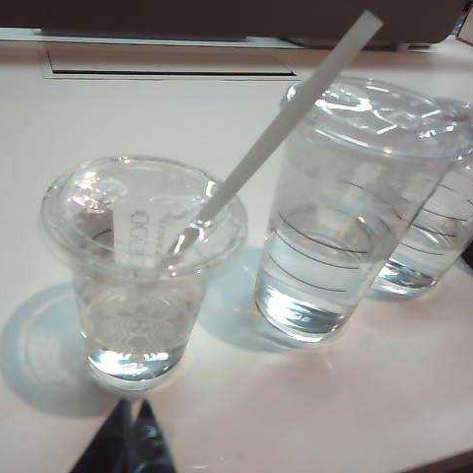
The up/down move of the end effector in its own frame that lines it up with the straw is 6.8 centimetres up.
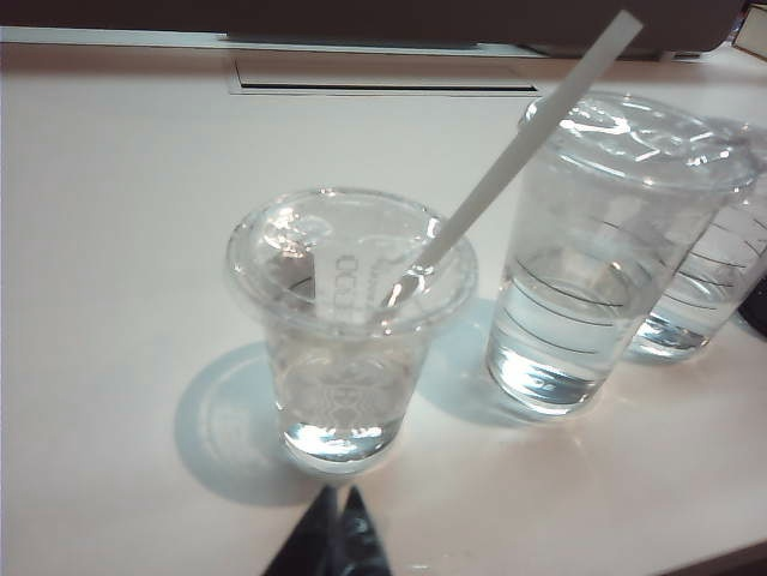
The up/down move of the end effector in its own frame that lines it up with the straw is 6.9 centimetres up.
